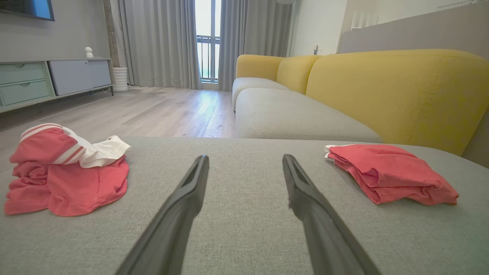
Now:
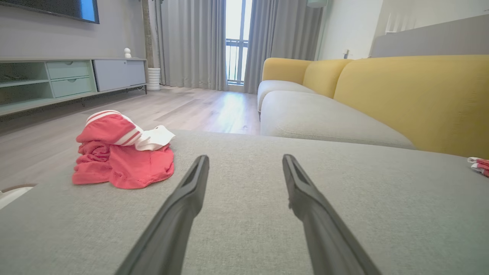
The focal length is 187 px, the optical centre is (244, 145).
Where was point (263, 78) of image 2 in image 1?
[237, 76]
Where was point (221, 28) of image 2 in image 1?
[191, 25]
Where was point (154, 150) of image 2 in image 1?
[105, 165]
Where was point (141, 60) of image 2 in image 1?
[105, 60]
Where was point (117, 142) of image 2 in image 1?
[56, 161]
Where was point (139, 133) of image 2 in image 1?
[82, 148]
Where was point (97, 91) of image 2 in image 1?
[56, 96]
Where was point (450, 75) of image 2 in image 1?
[411, 69]
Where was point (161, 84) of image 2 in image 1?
[129, 84]
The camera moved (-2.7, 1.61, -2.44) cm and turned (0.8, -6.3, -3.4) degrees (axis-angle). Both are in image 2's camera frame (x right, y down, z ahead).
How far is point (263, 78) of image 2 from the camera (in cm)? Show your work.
In image 1: (237, 76)
Lens distortion: small
Corrected for the turn = (237, 76) rotated by (-0.8, 6.3, 3.4) degrees = (262, 79)
Parallax in x = 262 - 263 = -1 px, too small to triangulate
Depth ≈ 285.5 cm
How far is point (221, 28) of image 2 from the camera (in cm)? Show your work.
In image 1: (191, 25)
Lens distortion: small
Corrected for the turn = (191, 25) rotated by (-0.8, 6.3, 3.4) degrees = (220, 29)
Parallax in x = 220 - 221 = -1 px, too small to triangulate
Depth ≈ 339.2 cm
